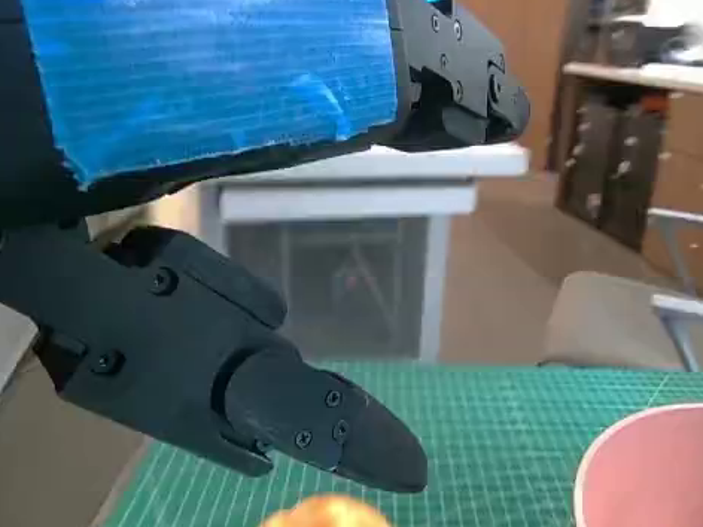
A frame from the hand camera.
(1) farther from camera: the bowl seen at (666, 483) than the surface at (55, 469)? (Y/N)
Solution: N.
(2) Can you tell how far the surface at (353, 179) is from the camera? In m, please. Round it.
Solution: 1.1 meters.
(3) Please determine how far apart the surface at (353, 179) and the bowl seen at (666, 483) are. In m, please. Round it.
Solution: 0.9 meters.
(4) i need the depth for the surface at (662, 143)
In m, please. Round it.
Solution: 2.6 meters.
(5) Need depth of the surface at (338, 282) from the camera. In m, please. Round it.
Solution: 1.5 meters.
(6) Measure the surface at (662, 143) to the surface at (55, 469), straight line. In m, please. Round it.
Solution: 2.6 meters.
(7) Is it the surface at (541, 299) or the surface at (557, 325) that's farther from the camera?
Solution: The surface at (541, 299).
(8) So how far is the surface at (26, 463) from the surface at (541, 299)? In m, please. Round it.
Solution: 1.8 meters.
